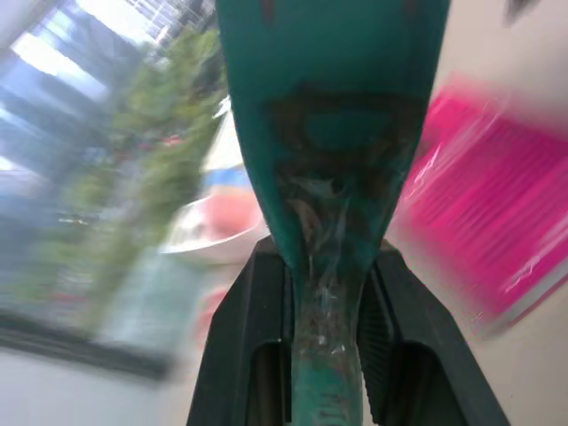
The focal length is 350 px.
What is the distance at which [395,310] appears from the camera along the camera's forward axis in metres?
0.063

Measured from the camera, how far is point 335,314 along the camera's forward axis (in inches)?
2.77

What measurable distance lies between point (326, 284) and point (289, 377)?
0.018 meters

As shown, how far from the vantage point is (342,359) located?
2.87 inches

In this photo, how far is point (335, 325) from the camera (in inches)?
2.79

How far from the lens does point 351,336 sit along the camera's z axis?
0.237 ft

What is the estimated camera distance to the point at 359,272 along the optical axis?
68 mm

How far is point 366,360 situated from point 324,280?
0.020m

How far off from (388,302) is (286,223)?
0.024 m

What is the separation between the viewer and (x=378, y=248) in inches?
2.69

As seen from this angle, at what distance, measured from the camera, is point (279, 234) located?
0.214 ft

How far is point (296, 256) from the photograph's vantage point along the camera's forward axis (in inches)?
2.62

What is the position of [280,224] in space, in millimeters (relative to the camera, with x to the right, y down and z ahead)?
(-1, 2, 64)

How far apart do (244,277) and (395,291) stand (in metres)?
0.029

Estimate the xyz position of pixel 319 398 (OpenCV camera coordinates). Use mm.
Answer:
(8, 39, 74)

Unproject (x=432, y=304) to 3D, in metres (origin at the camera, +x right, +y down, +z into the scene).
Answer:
(0.028, 0.017, 0.065)
